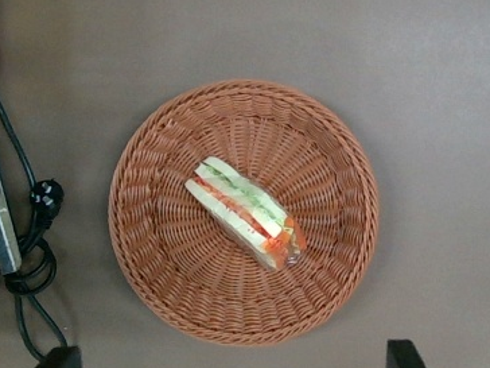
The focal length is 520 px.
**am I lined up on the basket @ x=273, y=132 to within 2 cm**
Nope.

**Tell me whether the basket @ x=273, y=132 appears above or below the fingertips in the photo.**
Above.

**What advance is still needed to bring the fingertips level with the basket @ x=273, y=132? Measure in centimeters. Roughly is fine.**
44 cm.

